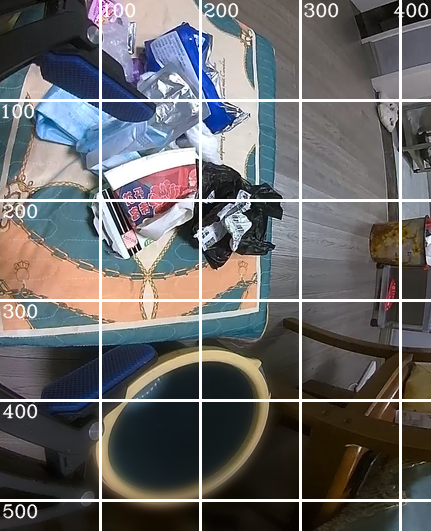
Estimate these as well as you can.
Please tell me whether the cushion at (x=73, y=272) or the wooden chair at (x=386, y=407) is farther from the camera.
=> The wooden chair is further away.
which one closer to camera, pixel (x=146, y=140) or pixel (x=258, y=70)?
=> Pixel (x=146, y=140), by the look of it.
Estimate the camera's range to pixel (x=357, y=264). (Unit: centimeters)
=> Pixel (x=357, y=264) sits about 109.8 centimetres away.
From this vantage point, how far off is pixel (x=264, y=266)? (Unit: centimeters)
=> About 39.5 centimetres from the camera.
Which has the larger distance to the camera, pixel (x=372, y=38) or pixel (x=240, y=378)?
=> Pixel (x=372, y=38) is more distant.
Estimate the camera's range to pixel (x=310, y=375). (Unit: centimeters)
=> Approximately 92.2 centimetres.
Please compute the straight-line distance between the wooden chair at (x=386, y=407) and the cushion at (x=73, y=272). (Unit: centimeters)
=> Estimated: 48.7 centimetres.
